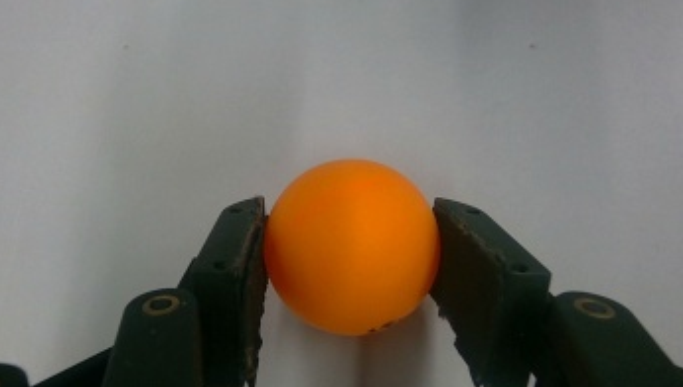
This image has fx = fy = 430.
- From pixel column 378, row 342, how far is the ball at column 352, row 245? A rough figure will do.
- 6 cm.
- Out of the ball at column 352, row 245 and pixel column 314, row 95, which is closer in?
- The ball at column 352, row 245.
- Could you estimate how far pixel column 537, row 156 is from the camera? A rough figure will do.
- 13 cm.
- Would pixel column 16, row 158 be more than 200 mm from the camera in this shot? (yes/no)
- No.
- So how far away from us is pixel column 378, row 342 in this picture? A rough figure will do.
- 12 cm.
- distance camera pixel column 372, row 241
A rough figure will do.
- 7 cm.
